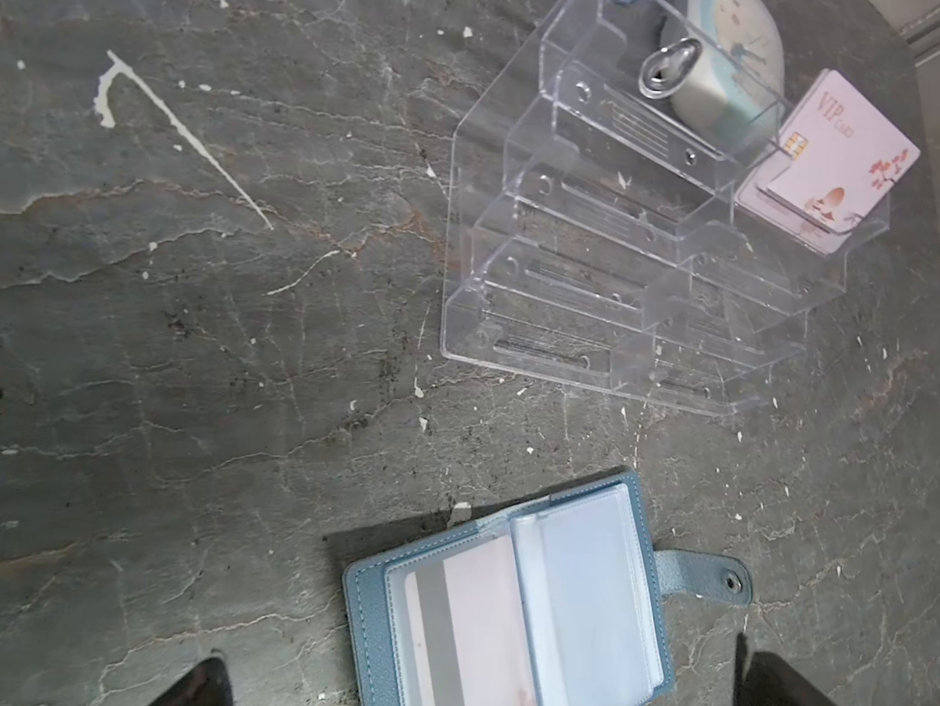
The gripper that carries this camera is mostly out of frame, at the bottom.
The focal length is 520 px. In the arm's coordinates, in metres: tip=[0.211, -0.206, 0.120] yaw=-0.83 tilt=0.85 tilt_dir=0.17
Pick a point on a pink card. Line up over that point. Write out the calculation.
Pink card: at (851, 152)
Spot straight below the gripper: (320, 615)
Offset right in the picture ≈ 0.201 m
Offset up in the picture ≈ 0.185 m
Picture right, in the arm's axes = (cos(yaw), sin(yaw)) = (cos(-0.83), sin(-0.83)) = (0.675, -0.738)
Picture up, in the arm's axes = (-sin(yaw), cos(yaw)) = (0.738, 0.675)
Move = offset right × picture right + offset up × picture up = 0.201 × (0.675, -0.738) + 0.185 × (0.738, 0.675) = (0.272, -0.023) m
Goal = tip + move = (0.211, -0.206) + (0.272, -0.023) = (0.483, -0.229) m
Length of the move = √(0.272² + (-0.023)²) = 0.273 m
Lined up before the move (within 0.02 m)? 0.273 ≥ 0.02, so no
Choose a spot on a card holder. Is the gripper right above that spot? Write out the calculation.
Card holder: at (510, 637)
Spot straight below the gripper: (320, 615)
Offset right in the picture ≈ 0.076 m
Offset up in the picture ≈ -0.014 m
Picture right, in the arm's axes = (cos(yaw), sin(yaw)) = (cos(-0.83), sin(-0.83)) = (0.675, -0.738)
Picture up, in the arm's axes = (-sin(yaw), cos(yaw)) = (0.738, 0.675)
Move = offset right × picture right + offset up × picture up = 0.076 × (0.675, -0.738) + (-0.014) × (0.738, 0.675) = (0.041, -0.066) m
Goal = tip + move = (0.211, -0.206) + (0.041, -0.066) = (0.252, -0.272) m
Length of the move = √(0.041² + (-0.066)²) = 0.078 m
Lined up (within 0.02 m)? 0.078 ≥ 0.02, so no
